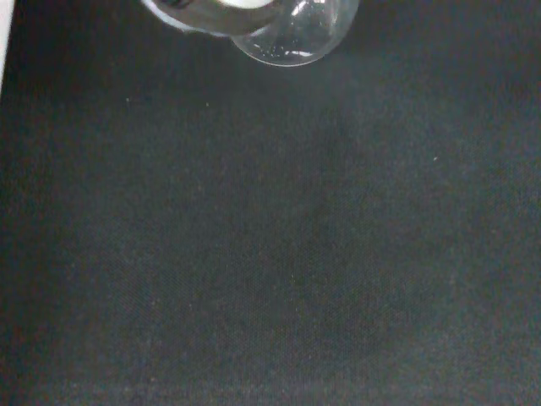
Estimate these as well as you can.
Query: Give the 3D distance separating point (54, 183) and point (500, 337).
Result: 15.5 cm
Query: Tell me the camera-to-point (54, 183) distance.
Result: 17.3 cm
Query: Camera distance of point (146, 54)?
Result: 18.9 cm
